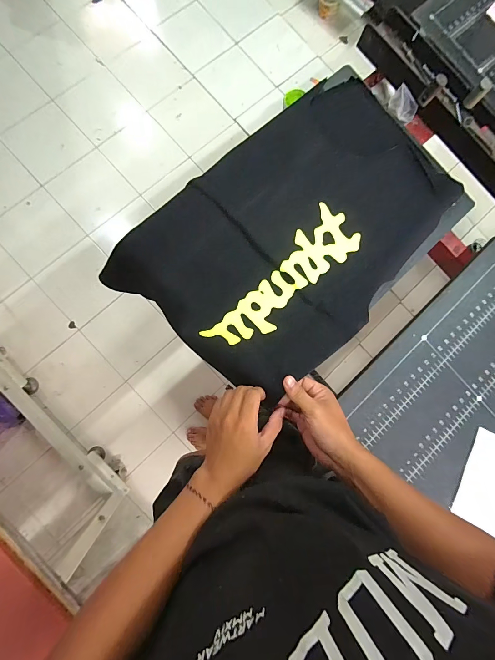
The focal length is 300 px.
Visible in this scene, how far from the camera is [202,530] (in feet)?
1.172

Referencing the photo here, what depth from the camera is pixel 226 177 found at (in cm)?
55.9

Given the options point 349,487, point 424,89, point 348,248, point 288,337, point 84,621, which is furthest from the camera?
point 424,89

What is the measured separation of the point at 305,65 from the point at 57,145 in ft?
4.631

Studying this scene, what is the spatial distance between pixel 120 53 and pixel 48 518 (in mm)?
2362

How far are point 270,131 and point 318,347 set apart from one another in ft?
1.435

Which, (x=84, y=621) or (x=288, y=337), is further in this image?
(x=288, y=337)

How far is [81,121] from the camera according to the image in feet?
4.975

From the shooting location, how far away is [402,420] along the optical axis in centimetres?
57.6

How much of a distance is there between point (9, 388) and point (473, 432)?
59.24 inches

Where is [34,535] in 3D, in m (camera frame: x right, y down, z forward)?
(-0.888, 0.856, 1.264)

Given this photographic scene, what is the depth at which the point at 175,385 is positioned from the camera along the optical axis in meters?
1.380

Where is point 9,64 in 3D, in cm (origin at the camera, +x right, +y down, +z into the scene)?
(-117.3, -130.7, 149.2)

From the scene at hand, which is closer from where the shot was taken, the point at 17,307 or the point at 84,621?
the point at 84,621

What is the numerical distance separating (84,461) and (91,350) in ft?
1.541

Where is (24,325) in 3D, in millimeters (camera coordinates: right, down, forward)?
(-1008, -22, 1369)

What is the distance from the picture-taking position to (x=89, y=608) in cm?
30.3

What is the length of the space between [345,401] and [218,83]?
183.3 centimetres

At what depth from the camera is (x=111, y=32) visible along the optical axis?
1.666 meters

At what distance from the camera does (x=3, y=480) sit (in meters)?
1.303

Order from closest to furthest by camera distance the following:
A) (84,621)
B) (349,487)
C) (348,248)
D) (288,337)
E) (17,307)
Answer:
(84,621) < (349,487) < (288,337) < (348,248) < (17,307)

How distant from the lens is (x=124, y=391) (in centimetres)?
138.1

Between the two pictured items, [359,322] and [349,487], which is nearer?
[349,487]
